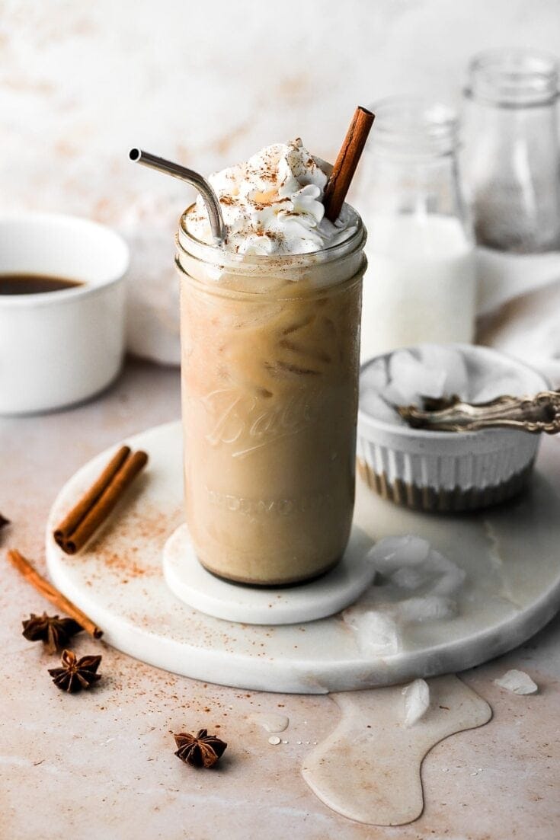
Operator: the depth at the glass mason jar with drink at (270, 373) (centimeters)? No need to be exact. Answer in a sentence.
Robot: The glass mason jar with drink at (270, 373) has a depth from the camera of 82 centimeters.
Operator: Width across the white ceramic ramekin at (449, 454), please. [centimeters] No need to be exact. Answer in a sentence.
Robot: The width across the white ceramic ramekin at (449, 454) works out to 9 centimeters.
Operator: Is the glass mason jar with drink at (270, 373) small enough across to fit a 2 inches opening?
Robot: No.
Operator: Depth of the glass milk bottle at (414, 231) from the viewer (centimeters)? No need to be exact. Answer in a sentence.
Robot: The depth of the glass milk bottle at (414, 231) is 113 centimeters.
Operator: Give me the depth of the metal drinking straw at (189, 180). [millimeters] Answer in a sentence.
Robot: The estimated depth of the metal drinking straw at (189, 180) from the camera is 779 millimeters.
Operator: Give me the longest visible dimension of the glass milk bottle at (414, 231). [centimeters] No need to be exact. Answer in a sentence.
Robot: Based on the photo, the length of the glass milk bottle at (414, 231) is estimated at 15 centimeters.
